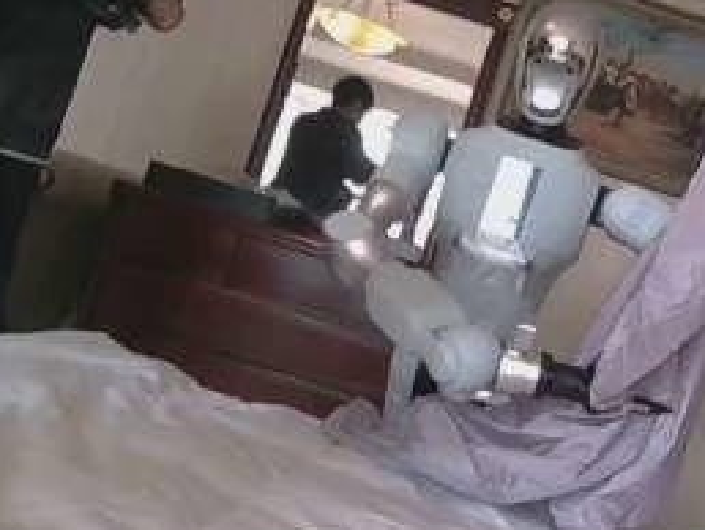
> How much further away from here is the point at (657, 168) than the point at (534, 162)?
The point at (657, 168) sits 5.5 ft further back.
> I'd like the distance from the camera to the point at (195, 405).
About 5.2 ft from the camera.
> Now find how far the point at (91, 211) is from the point at (657, 168).
Estimated: 6.0 ft.
> From the camera's point of view, how much farther is the point at (91, 211) than the point at (520, 397)?
That's about 6.0 ft.
> Which is nearer in depth, the point at (176, 140) or the point at (449, 217)?
The point at (449, 217) is nearer.
> How far off is the point at (534, 162) from the point at (195, 405)?
They're about 2.4 ft apart.
